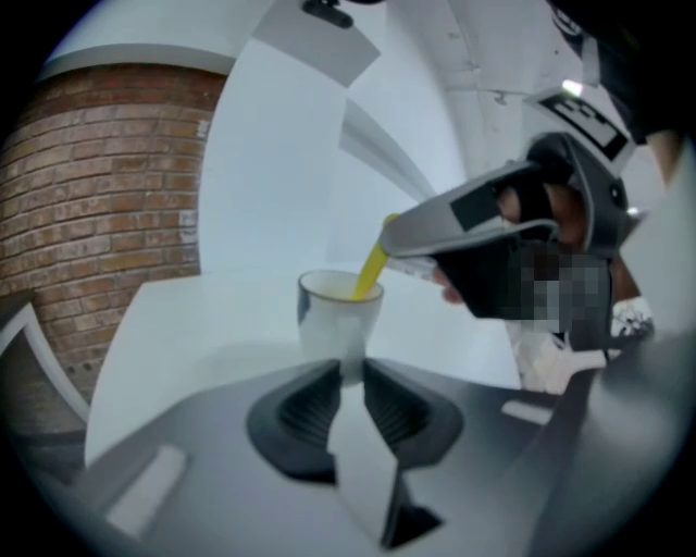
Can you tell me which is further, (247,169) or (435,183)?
(435,183)

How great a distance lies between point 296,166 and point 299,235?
21.2 centimetres

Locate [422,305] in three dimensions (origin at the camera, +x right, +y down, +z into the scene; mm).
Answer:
(173, 61, 361)

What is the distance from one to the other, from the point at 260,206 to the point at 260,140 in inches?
7.02

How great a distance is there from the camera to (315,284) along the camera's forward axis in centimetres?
15.1

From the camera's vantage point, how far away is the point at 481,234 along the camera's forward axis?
2.62 inches

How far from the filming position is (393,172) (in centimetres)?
107.6

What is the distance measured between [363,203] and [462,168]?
306.3 cm

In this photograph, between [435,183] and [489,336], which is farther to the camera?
[435,183]

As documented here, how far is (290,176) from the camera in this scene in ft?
1.38

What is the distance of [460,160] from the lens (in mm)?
2193

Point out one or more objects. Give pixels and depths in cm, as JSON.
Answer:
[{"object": "yellow brush", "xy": [371, 272], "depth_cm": 12.6}]

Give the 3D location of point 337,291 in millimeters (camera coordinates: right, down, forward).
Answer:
(-10, 12, 156)

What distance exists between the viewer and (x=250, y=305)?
0.840 feet

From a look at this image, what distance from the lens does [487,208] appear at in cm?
6.1

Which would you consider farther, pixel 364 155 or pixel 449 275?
pixel 364 155

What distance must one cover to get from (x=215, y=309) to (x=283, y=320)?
4.68 inches

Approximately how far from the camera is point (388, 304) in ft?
1.13
